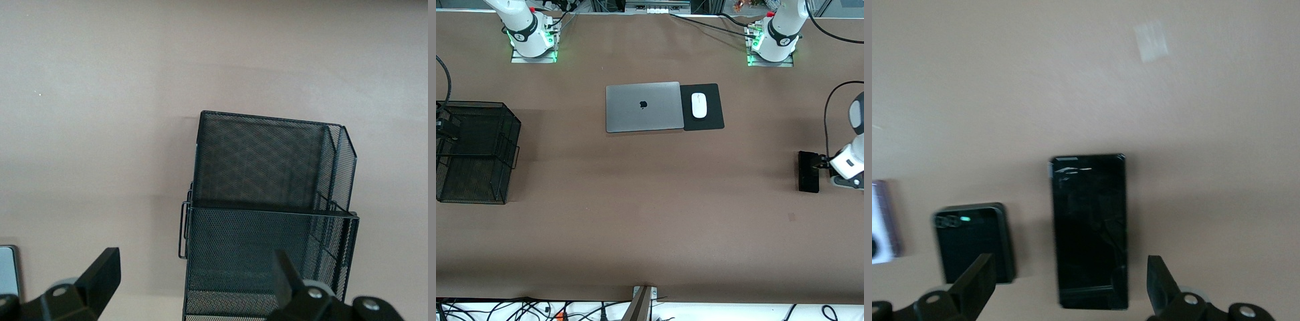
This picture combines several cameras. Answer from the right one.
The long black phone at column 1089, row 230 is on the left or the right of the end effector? Easy: right.
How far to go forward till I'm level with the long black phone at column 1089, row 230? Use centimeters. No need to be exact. 8 centimeters along the approach axis.
